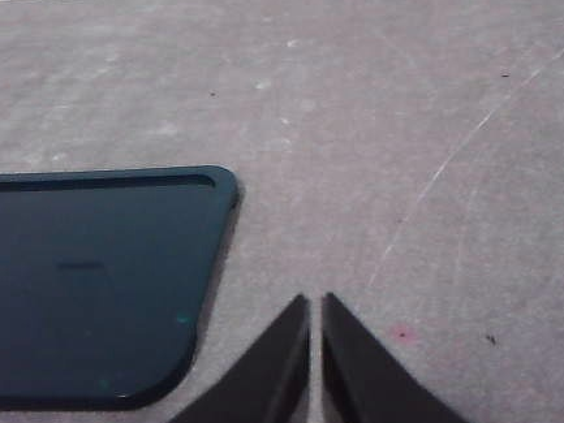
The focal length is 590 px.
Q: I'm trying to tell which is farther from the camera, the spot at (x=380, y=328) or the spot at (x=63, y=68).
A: The spot at (x=63, y=68)
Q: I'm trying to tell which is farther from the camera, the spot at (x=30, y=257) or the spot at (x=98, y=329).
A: The spot at (x=30, y=257)
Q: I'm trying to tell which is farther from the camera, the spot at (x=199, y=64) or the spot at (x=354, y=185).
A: The spot at (x=199, y=64)
